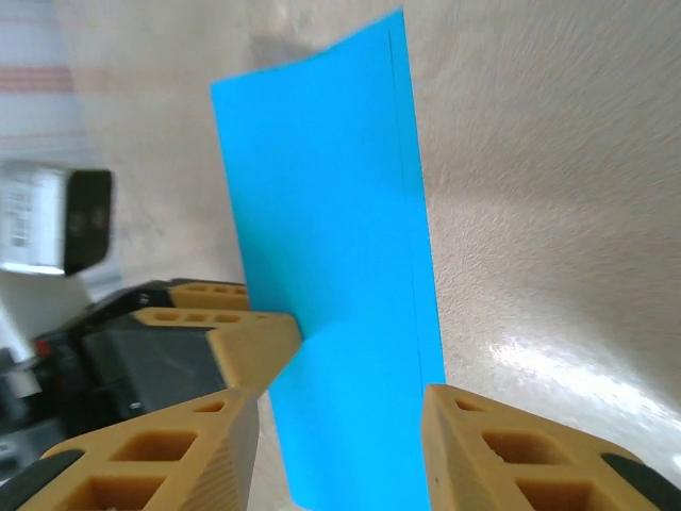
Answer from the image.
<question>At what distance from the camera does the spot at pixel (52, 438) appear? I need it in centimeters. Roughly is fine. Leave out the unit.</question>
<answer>14</answer>
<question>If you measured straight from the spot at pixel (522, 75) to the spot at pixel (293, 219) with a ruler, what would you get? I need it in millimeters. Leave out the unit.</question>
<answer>98</answer>
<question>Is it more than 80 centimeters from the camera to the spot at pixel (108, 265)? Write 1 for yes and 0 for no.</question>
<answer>0</answer>
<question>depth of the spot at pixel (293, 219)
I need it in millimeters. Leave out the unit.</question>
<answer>166</answer>
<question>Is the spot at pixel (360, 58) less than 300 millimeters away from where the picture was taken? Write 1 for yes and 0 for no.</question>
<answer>1</answer>
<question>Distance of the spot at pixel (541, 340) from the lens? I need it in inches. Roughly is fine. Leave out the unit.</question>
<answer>4</answer>
